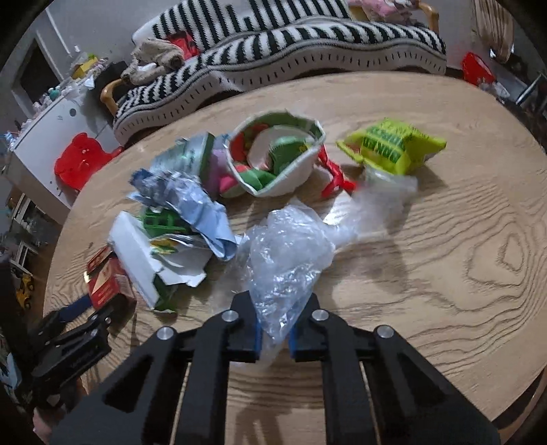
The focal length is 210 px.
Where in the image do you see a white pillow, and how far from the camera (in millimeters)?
The camera can't see the white pillow from here.
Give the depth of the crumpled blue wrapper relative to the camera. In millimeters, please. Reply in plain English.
135 mm.
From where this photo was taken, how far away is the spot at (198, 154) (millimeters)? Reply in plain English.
Roughly 172 mm from the viewpoint.
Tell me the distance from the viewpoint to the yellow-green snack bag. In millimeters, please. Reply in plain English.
133 mm.
